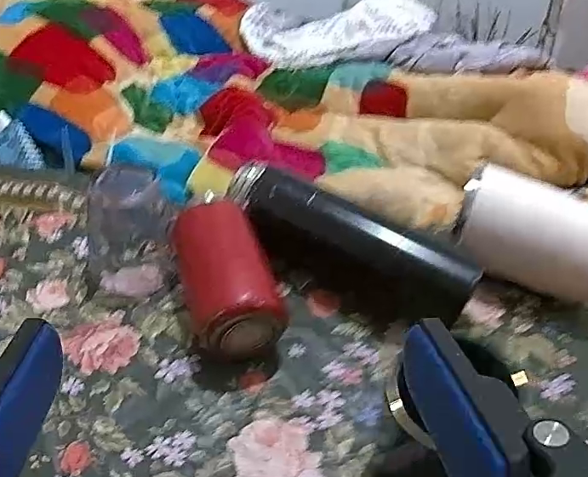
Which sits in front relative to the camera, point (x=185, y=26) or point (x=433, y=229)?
Point (x=433, y=229)
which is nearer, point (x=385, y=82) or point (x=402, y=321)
Point (x=402, y=321)
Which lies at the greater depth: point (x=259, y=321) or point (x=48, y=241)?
Point (x=48, y=241)
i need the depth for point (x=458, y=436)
8.9cm
